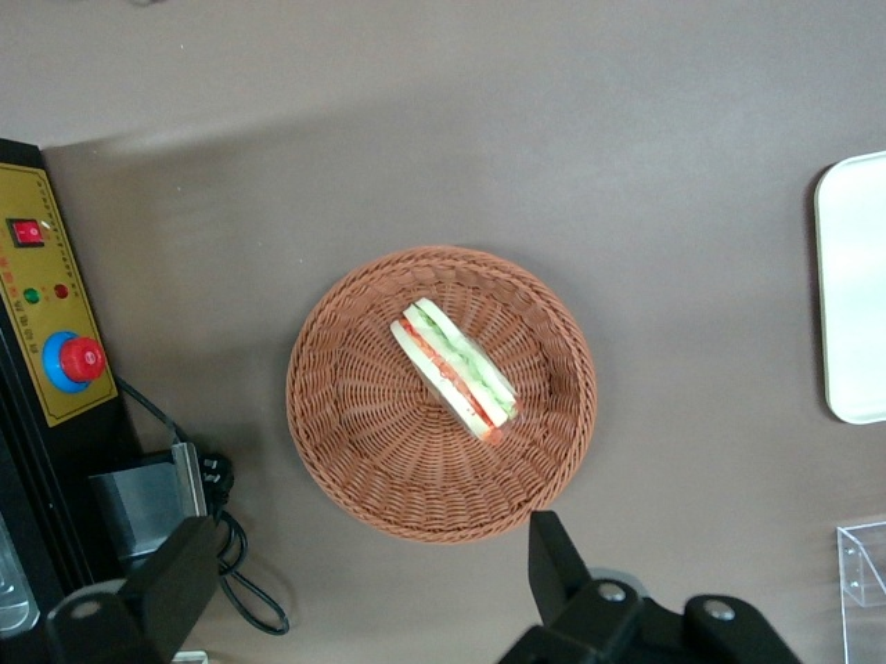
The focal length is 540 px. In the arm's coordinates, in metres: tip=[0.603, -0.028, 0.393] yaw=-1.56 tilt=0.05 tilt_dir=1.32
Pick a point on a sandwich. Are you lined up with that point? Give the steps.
Sandwich: pixel (454, 370)
Where the gripper would land: (447, 342)
Gap right in the image ≈ 0.007 m
Gap up in the image ≈ -0.020 m
Image right, in the arm's axes = (cos(yaw), sin(yaw)) = (cos(-1.56), sin(-1.56)) = (0.011, -1.000)
Image up, in the arm's axes = (-sin(yaw), cos(yaw)) = (1.000, 0.011)
Move = gap right × image right + gap up × image up = 0.007 × (0.011, -1.000) + (-0.020) × (1.000, 0.011) = (-0.020, -0.007) m
Goal = tip + move = (0.603, -0.028) + (-0.020, -0.007) = (0.583, -0.035) m
Distance to move = √((-0.020)² + (-0.007)²) = 0.021 m
Lined up (within 0.02 m)? 0.021 ≥ 0.02, so no
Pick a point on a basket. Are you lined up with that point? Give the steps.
Basket: pixel (359, 417)
Where the gripper would land: (447, 342)
Gap right in the image ≈ -0.095 m
Gap up in the image ≈ -0.087 m
Image right, in the arm's axes = (cos(yaw), sin(yaw)) = (cos(-1.56), sin(-1.56)) = (0.011, -1.000)
Image up, in the arm's axes = (-sin(yaw), cos(yaw)) = (1.000, 0.011)
Move = gap right × image right + gap up × image up = -0.095 × (0.011, -1.000) + (-0.087) × (1.000, 0.011) = (-0.088, 0.094) m
Goal = tip + move = (0.603, -0.028) + (-0.088, 0.094) = (0.515, 0.066) m
Distance to move = √((-0.088)² + 0.094²) = 0.129 m
Lined up (within 0.02 m)? 0.129 ≥ 0.02, so no
